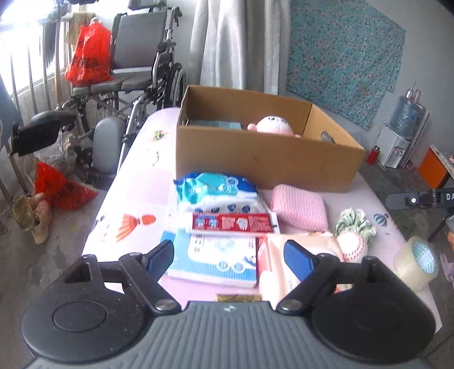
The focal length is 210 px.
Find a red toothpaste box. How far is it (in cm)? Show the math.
Location: (233, 223)
Edge pixels: (234, 234), (235, 213)
Span in the image = √((235 - 234)² + (234 - 213)²) = 21 px
Physical span ≈ 2.9 cm
Depth = focal length · physical span / span in the image = 210 · 2.9 / 21 = 29.0 cm
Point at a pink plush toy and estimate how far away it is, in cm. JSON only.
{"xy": [270, 125], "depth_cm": 48.6}
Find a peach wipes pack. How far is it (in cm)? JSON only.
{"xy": [280, 269], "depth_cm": 21.9}
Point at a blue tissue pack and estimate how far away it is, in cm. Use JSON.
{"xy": [218, 191], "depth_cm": 30.7}
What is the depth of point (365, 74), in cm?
135.7
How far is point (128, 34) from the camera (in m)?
1.01
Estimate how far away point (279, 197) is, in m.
0.35
